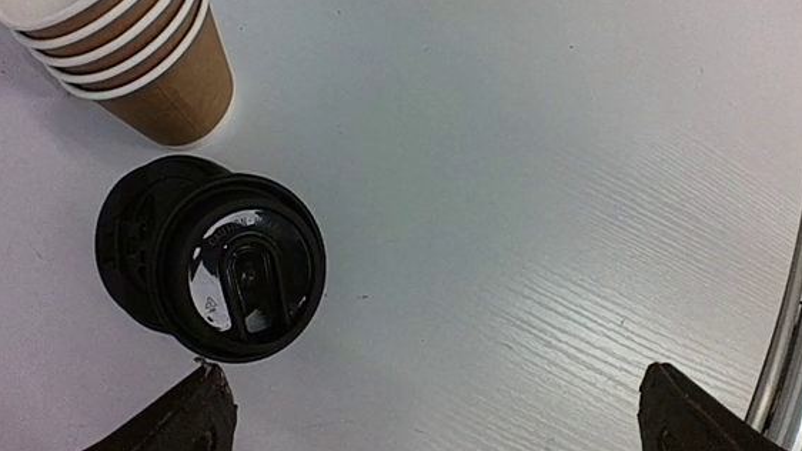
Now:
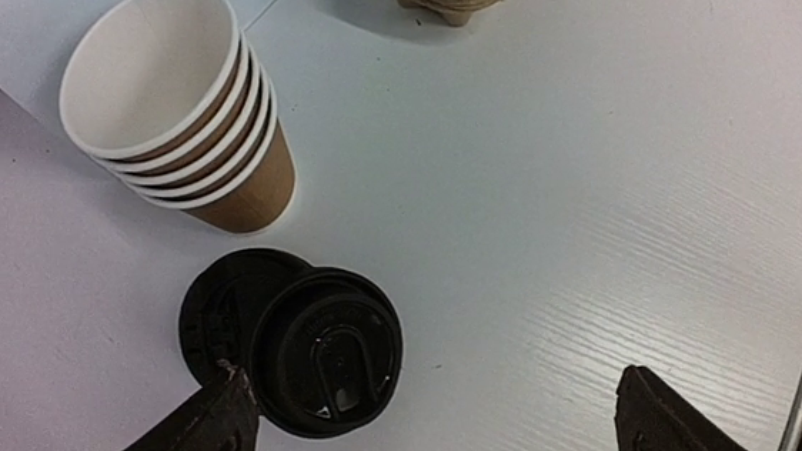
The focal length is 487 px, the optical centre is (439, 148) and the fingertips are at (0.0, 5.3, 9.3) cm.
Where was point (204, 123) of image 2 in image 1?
out of view
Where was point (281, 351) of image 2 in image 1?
[185, 256]
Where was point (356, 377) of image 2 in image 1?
[267, 294]
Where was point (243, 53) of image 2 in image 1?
out of view
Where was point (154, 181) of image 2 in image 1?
[69, 62]
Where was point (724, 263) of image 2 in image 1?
[688, 212]
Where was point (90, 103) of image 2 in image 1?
out of view
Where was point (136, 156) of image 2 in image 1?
[49, 27]
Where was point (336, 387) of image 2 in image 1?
[246, 305]
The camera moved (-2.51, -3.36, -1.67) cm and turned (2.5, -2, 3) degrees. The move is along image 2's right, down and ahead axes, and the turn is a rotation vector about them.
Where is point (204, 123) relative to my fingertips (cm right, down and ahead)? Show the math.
In image 1: out of view, so can't triangulate
Estimated depth ≈ 17.0 cm
Right of the camera ≈ -8.9 cm
Down from the camera ≈ -0.9 cm
Offset = (right, down, depth) - fingertips = (-8.9, -0.9, 17.0) - (0.0, 5.3, 9.3) = (-8.9, -6.2, 7.7) cm
Between the fingers? no
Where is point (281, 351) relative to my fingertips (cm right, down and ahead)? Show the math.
In image 1: (185, 256)
Lens distortion: too large to triangulate
Estimated depth ≈ 19.3 cm
Right of the camera ≈ -6.9 cm
Down from the camera ≈ 8.9 cm
Offset = (right, down, depth) - fingertips = (-6.9, 8.9, 19.3) - (0.0, 5.3, 9.3) = (-6.9, 3.6, 10.0) cm
Between the fingers? no
